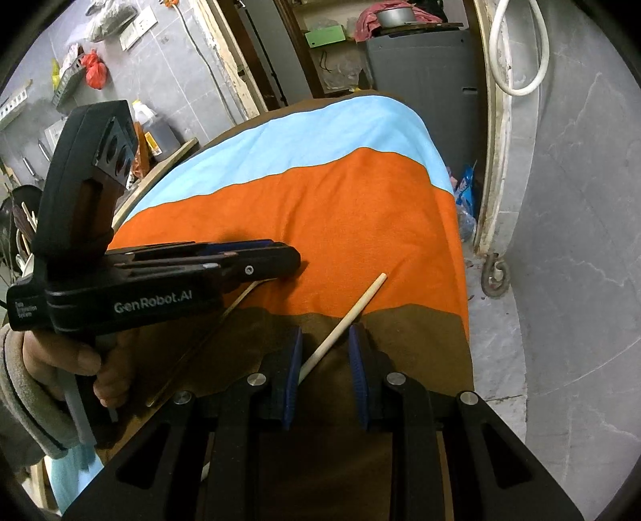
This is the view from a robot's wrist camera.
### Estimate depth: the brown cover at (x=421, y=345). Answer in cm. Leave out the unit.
10.9

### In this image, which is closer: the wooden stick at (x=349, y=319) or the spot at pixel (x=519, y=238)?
wooden stick at (x=349, y=319)

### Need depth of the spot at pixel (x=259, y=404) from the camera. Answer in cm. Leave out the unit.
6.7

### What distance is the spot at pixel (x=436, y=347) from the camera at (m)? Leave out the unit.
0.109

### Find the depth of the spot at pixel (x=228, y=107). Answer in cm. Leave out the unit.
57.7

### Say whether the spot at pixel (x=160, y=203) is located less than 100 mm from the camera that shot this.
no

